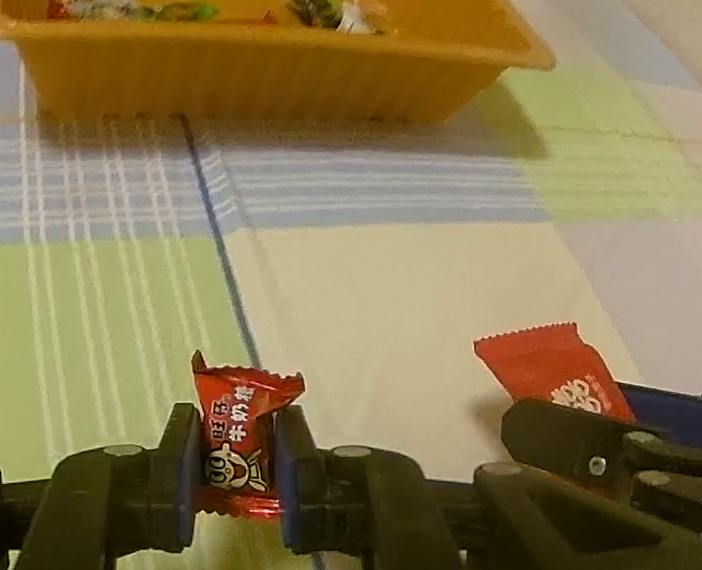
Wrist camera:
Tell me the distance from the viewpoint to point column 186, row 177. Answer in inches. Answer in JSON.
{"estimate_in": 11.5}
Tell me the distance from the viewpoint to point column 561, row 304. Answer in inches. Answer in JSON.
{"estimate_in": 12.4}
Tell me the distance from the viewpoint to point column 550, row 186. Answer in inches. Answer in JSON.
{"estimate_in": 14.6}
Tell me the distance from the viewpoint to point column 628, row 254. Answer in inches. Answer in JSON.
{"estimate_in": 14.0}
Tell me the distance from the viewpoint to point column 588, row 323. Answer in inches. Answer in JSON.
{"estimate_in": 12.3}
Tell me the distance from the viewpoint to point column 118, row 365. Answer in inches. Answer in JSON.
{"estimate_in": 8.9}
